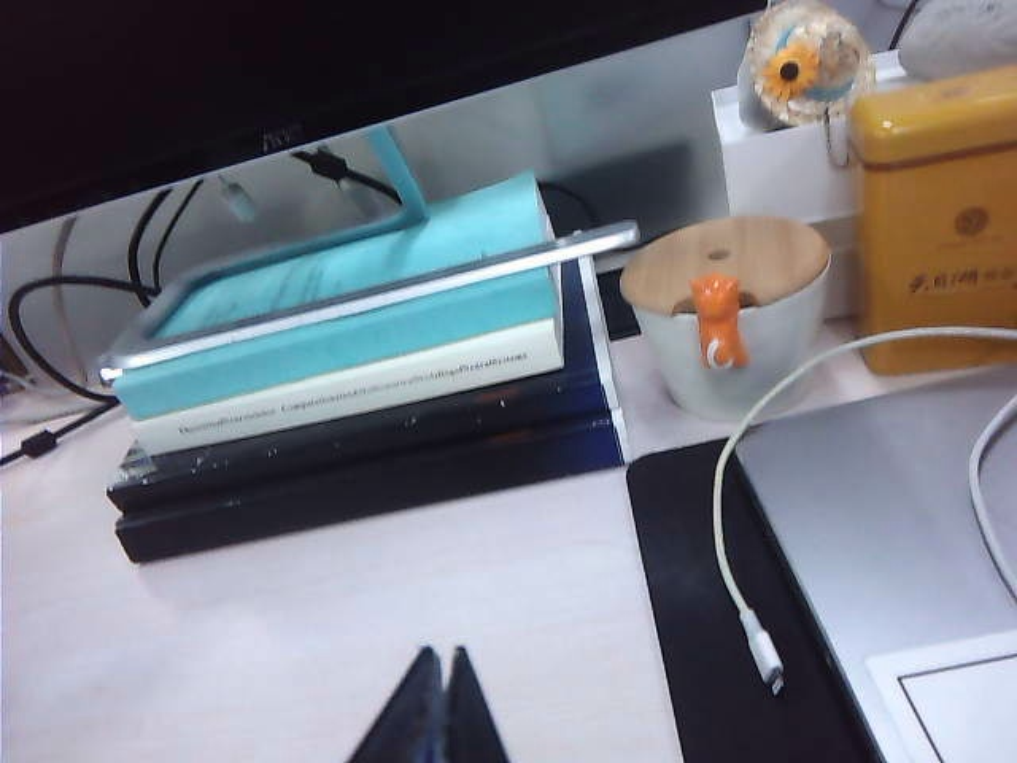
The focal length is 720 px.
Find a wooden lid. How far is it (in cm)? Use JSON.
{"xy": [774, 255], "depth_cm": 36.6}
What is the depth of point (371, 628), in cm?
33.4
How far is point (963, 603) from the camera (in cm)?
24.3
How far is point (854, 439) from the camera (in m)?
0.32
